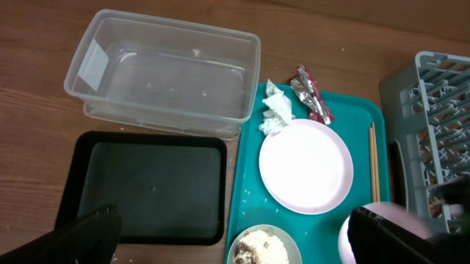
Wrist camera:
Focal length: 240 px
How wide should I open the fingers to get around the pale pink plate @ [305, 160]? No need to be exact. 18 cm
